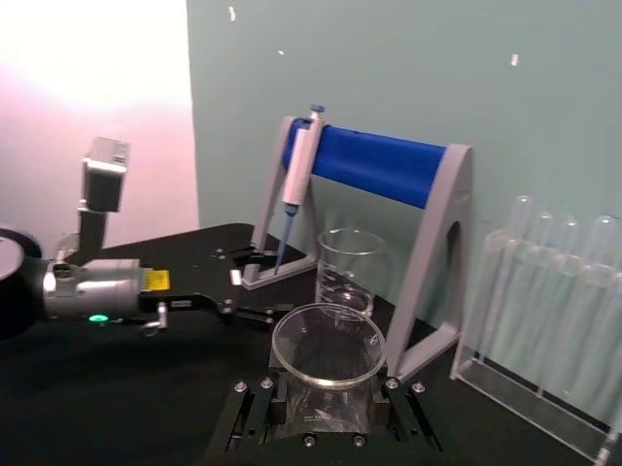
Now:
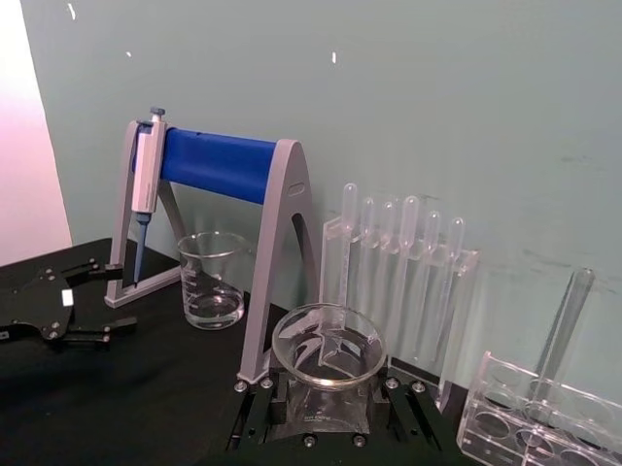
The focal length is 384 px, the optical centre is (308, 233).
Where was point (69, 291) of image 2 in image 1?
[236, 271]
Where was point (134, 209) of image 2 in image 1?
[285, 200]
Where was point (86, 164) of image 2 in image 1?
[224, 153]
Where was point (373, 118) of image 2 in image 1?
[555, 127]
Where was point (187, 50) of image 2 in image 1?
[343, 49]
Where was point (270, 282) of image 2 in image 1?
[422, 288]
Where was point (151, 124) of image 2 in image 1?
[310, 121]
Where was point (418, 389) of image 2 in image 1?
on the gripper
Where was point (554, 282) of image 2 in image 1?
out of view
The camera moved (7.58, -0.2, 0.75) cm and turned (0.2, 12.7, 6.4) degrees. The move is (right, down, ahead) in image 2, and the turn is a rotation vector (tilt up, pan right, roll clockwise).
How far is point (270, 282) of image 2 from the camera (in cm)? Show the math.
In image 1: (422, 288)
Lens distortion: small
Without the rotation = (422, 288) rotated by (-0.2, -12.7, -6.4) degrees = (339, 279)
Parallax in x = 339 - 270 = 69 px
Pixels from centre = 339 - 308 = 31 px
Depth = (focal length * move right - pixels from centre * move ahead) / parallax = (384 * 7.58 - 31 * 0.75) / 69 = (2910.72 - 23.25) / 69 = 2887.47 / 69 = 41.8 cm
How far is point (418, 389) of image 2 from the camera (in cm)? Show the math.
In image 1: it moves with the camera, so can't triangulate
Depth ≈ 14.0 cm
